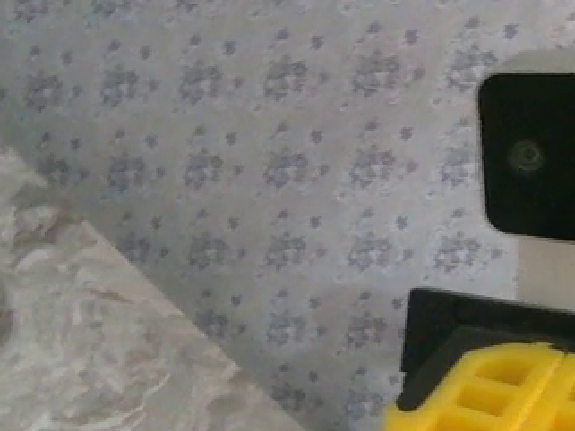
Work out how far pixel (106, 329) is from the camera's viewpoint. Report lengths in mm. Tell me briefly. Judging by eye, pixel (106, 329) is 635mm from the camera.
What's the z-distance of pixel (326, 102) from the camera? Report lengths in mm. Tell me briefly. Measured from the camera, pixel (326, 102) is 666mm away.
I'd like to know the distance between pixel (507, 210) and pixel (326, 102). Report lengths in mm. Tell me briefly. The distance separating pixel (507, 210) and pixel (326, 102) is roughly 507mm.
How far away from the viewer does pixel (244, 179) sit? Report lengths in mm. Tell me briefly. The picture puts pixel (244, 179) at a depth of 717mm.
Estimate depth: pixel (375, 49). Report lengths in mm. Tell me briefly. Pixel (375, 49) is at a depth of 636mm.
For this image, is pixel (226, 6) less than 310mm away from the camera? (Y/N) N
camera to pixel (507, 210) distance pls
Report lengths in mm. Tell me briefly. In this image, the depth of pixel (507, 210) is roughly 170mm.
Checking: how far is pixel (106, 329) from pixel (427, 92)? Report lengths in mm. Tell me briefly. Pixel (106, 329) and pixel (427, 92) are 353mm apart.
